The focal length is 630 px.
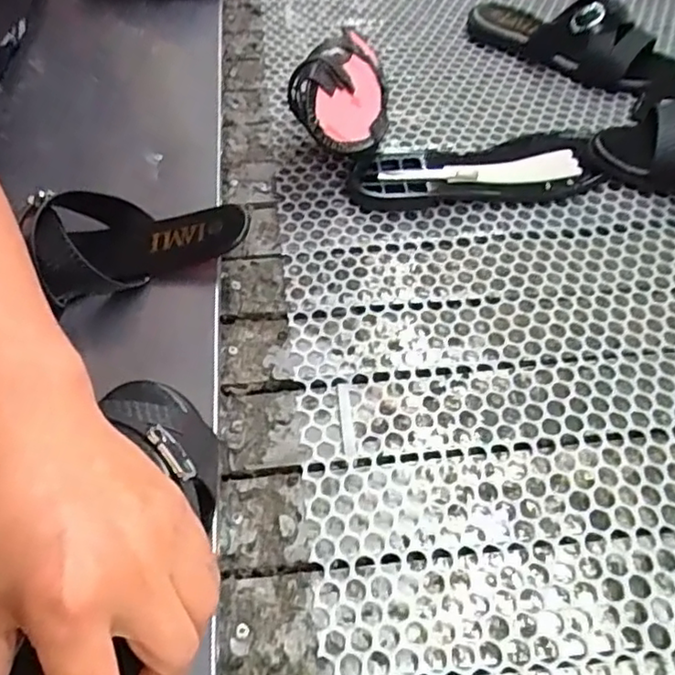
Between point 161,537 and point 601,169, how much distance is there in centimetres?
50.2

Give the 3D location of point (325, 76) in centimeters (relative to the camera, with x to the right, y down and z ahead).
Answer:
(-1.1, -22.5, 54.0)

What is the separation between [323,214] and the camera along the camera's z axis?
56.3 cm

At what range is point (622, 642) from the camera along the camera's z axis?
0.340m

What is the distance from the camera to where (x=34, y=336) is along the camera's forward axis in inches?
10.17

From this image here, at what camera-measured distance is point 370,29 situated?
0.770 metres

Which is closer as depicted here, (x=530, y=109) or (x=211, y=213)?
(x=211, y=213)

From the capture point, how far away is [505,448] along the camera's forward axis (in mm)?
417

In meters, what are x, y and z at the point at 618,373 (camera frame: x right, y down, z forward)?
(0.200, 0.026, 0.446)

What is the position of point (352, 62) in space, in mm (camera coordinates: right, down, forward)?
(14, -259, 590)

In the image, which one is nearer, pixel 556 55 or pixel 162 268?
pixel 162 268

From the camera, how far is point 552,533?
0.380 metres

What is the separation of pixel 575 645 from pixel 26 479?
11.54 inches

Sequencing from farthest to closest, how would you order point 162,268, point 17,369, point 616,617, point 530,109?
1. point 530,109
2. point 162,268
3. point 616,617
4. point 17,369

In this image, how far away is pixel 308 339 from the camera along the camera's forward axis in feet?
1.570

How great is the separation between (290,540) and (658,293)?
0.339 m

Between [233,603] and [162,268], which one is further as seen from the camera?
[162,268]

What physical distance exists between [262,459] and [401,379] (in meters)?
0.115

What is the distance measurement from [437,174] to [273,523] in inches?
13.41

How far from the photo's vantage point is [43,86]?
0.752 m

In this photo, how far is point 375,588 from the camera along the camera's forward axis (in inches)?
14.32

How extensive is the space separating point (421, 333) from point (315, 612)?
8.46 inches

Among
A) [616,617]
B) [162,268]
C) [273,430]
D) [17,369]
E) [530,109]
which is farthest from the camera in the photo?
[530,109]
